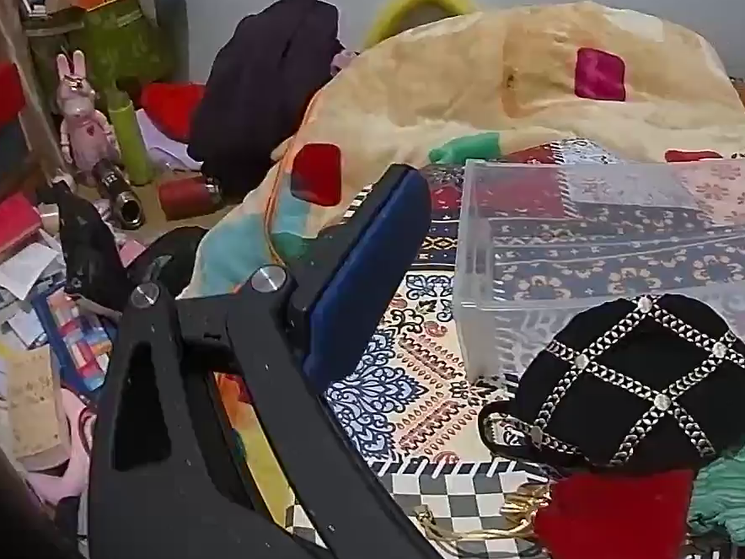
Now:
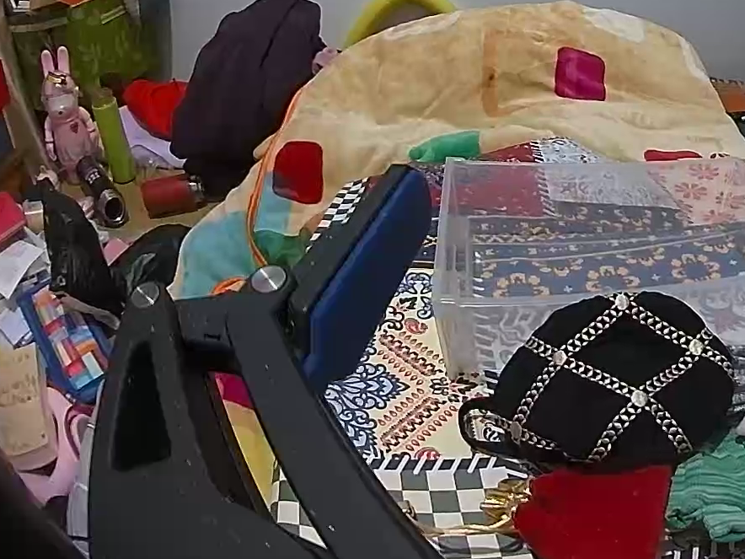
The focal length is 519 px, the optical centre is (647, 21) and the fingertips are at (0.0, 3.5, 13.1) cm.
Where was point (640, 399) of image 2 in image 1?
[663, 403]
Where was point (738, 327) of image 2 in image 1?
out of view
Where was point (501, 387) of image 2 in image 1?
[522, 391]
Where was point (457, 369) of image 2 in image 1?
[477, 373]
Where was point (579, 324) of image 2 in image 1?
[601, 327]
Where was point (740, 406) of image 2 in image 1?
out of view
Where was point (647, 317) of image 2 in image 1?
[670, 320]
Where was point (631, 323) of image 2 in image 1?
[654, 326]
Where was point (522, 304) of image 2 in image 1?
[544, 307]
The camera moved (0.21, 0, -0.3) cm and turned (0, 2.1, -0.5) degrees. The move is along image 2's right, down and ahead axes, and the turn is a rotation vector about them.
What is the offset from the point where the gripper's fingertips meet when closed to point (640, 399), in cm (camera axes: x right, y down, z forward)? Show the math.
Match in image 1: (663, 403)
Lens distortion: too large to triangulate
Depth by eye ~ 19.9 cm
Right of the camera ~ -0.3 cm
Down from the camera ~ 18.0 cm
Offset = (right, down, depth) - fingertips = (-0.3, 18.0, 19.9) - (0.0, 3.5, 13.1) = (-0.3, 14.5, 6.8) cm
Would the fingertips close on that exact spot? no
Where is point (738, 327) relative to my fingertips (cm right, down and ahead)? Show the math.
Match in image 1: out of view, so can't triangulate
Depth by eye ~ 30.7 cm
Right of the camera ~ 6.2 cm
Down from the camera ~ 20.9 cm
Offset = (right, down, depth) - fingertips = (6.2, 20.9, 30.7) - (0.0, 3.5, 13.1) = (6.2, 17.4, 17.6) cm
Would the fingertips close on that exact spot? no
